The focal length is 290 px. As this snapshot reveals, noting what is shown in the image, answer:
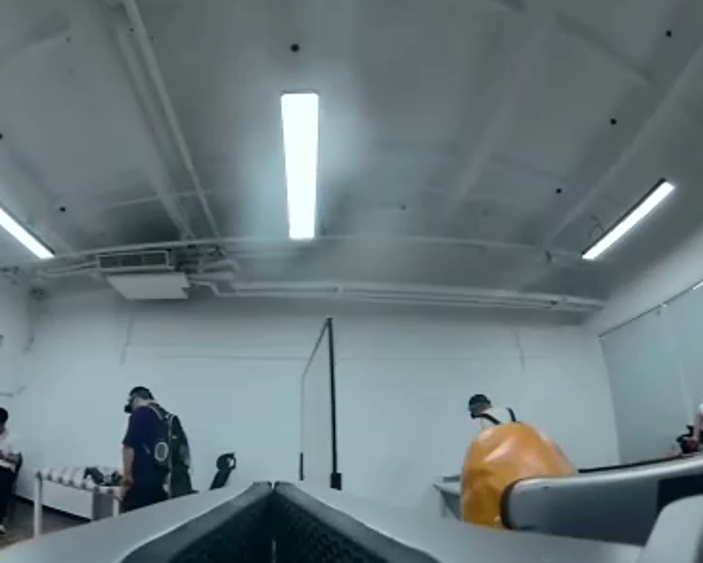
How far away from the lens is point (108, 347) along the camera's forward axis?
2.999m

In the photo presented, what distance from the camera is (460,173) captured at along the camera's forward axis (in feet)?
11.067

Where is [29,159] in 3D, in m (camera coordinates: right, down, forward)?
(-3.099, -1.479, 1.792)

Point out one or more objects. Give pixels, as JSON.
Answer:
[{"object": "food", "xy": [512, 472]}]

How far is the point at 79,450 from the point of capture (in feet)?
7.277

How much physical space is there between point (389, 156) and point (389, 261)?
1.688 m

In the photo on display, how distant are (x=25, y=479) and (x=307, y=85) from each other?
5.861 m

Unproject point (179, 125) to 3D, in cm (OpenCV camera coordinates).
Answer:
(-136.4, -140.4, 210.4)

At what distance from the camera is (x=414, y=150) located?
3065mm

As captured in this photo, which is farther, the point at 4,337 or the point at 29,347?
the point at 29,347

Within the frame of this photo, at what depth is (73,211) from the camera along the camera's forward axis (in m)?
2.527

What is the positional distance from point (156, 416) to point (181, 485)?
621 mm

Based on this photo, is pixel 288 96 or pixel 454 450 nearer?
pixel 288 96

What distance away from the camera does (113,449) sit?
2381mm

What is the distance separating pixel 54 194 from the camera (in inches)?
87.94

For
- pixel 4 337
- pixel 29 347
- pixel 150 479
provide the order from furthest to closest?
1. pixel 29 347
2. pixel 4 337
3. pixel 150 479

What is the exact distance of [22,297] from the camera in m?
2.702

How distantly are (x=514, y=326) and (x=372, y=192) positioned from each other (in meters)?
2.853
